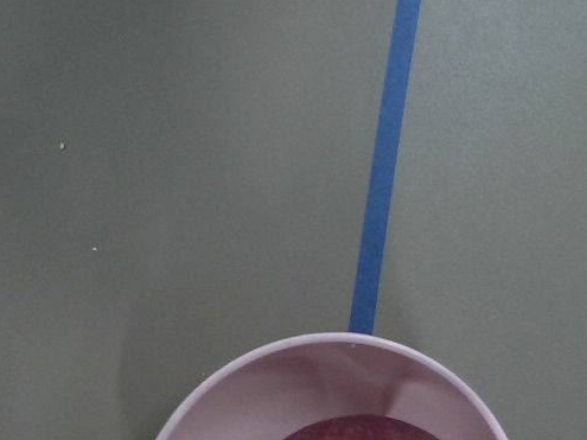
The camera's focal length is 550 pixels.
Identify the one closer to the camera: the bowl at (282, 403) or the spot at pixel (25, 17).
bowl at (282, 403)

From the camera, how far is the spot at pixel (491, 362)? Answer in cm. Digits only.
22.0

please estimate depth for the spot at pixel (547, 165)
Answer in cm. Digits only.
23.0

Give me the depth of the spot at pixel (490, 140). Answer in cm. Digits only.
23.0

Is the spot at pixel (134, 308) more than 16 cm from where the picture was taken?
Yes

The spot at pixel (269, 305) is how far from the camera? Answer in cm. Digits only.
22.1

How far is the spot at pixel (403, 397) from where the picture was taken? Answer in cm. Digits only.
18.8

